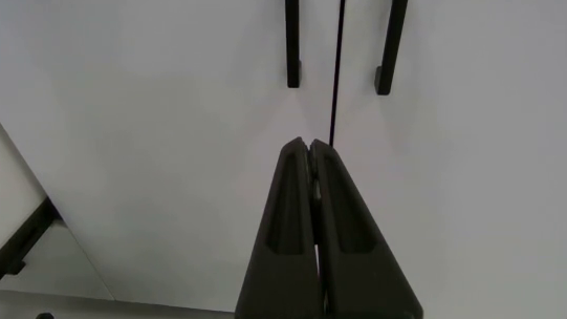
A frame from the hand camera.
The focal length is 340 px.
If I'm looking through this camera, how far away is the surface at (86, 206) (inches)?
Looking through the camera, the surface at (86, 206) is about 19.1 inches away.
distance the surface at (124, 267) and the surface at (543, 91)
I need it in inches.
The Euclidean distance from the surface at (124, 267) to the surface at (543, 91) measures 24.8 inches.
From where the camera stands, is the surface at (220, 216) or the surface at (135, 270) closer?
Looking at the surface at (220, 216) and the surface at (135, 270), the camera sits closer to the surface at (220, 216).
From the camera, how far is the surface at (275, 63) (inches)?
From the viewpoint of this photo, the surface at (275, 63) is 12.7 inches away.
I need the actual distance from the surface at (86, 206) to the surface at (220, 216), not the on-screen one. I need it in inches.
Measured point to point, the surface at (86, 206) and the surface at (220, 216) are 7.7 inches apart.
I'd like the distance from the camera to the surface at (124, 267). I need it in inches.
As far as I can tell, the surface at (124, 267) is 22.9 inches from the camera.
